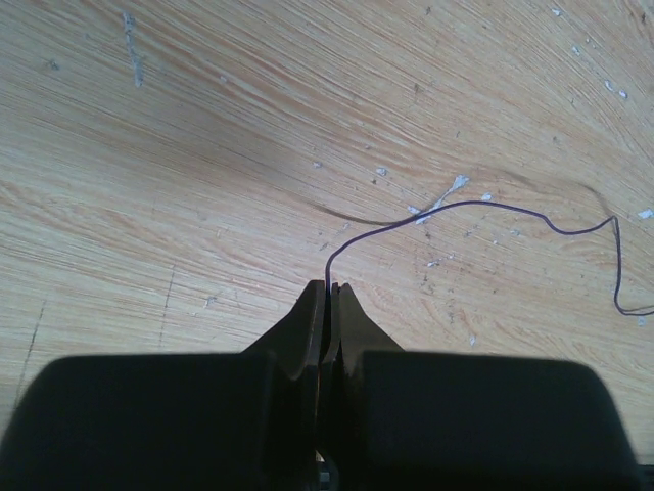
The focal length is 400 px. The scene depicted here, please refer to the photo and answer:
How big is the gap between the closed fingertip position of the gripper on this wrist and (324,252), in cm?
6.8

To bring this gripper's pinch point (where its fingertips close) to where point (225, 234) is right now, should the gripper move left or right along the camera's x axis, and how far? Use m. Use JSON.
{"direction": "left", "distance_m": 0.042}

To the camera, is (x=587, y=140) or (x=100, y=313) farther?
(x=587, y=140)

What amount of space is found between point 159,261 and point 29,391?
16.3 cm

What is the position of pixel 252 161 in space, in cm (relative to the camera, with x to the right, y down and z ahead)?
(-3.4, -4.0, 18.4)

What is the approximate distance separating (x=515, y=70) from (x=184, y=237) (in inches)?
7.64

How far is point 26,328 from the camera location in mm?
178

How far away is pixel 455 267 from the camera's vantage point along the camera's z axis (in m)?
0.253

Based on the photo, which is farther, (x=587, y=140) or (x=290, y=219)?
(x=587, y=140)

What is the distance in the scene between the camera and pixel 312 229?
208 mm

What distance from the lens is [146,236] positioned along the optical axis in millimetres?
180

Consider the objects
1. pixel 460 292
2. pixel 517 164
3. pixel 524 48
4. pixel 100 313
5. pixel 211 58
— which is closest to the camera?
pixel 211 58

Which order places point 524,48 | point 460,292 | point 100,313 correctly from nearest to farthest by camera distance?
point 100,313 → point 524,48 → point 460,292

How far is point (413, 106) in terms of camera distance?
7.90 inches

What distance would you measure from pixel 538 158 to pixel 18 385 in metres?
0.305

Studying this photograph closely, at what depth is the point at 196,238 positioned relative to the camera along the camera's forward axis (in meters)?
0.189

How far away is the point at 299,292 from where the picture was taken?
220 mm

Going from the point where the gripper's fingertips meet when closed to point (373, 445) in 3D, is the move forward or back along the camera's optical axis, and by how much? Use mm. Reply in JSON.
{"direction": "back", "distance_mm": 117}

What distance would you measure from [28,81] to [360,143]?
0.138m

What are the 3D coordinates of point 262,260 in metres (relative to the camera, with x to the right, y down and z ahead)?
(-0.033, 0.006, 0.205)

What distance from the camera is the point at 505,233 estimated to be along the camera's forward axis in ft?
0.842

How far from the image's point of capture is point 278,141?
18.4 cm

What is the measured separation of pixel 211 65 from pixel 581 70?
8.22 inches

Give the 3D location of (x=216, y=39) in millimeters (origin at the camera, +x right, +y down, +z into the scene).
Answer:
(-44, -84, 160)

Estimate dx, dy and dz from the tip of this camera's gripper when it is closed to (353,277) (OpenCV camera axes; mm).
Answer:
(22, -1, 79)

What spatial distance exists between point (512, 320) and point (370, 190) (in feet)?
0.539

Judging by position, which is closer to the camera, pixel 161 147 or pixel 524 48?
pixel 161 147
